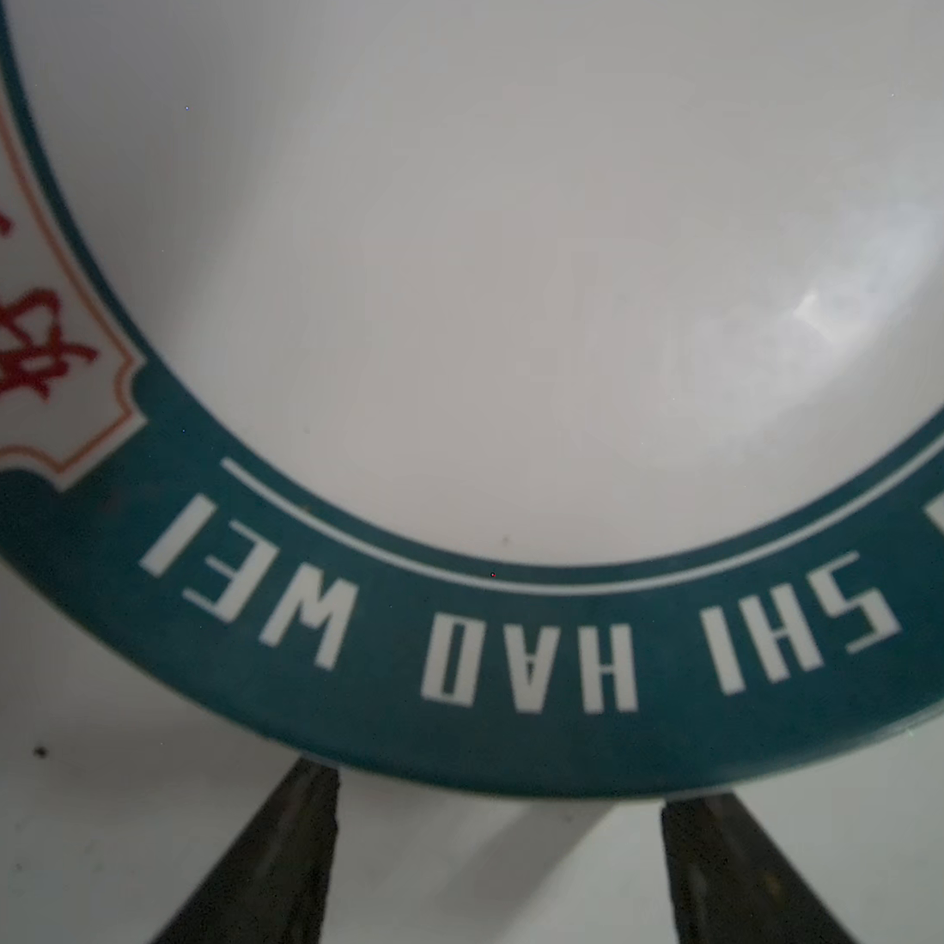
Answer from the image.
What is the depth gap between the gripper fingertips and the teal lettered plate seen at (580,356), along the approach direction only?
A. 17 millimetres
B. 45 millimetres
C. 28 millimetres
A
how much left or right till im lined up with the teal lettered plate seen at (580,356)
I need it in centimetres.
right: 1.2 centimetres
